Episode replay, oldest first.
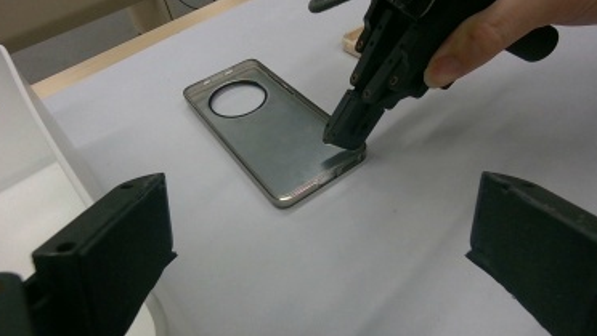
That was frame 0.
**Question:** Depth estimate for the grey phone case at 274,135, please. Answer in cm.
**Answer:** 27.8 cm

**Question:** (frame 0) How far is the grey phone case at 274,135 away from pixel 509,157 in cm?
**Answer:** 16.8 cm

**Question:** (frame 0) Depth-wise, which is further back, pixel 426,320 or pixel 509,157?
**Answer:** pixel 509,157

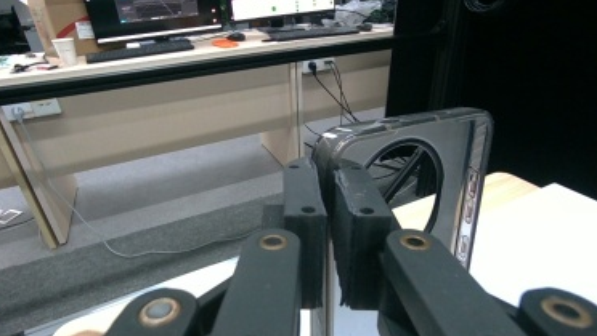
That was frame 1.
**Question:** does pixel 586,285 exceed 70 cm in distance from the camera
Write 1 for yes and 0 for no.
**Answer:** 0

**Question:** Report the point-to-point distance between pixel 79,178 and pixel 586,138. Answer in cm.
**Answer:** 244.7 cm

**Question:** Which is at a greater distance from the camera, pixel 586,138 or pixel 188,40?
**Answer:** pixel 188,40

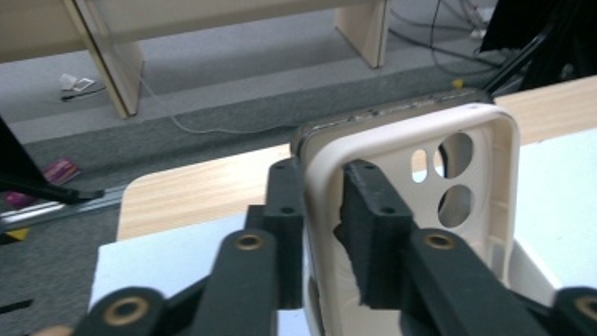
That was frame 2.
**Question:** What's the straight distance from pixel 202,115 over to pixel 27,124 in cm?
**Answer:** 83.5 cm

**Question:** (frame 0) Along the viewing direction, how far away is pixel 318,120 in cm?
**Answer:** 28.4 cm

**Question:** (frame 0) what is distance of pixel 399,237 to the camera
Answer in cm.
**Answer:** 20.5 cm

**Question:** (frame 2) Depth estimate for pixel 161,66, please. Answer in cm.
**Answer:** 192.3 cm

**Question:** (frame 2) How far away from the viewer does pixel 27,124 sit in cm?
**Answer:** 159.2 cm

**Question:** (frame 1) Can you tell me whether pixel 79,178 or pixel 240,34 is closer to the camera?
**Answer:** pixel 240,34

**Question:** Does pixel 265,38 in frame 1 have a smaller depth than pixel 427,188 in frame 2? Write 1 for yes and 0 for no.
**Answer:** 0

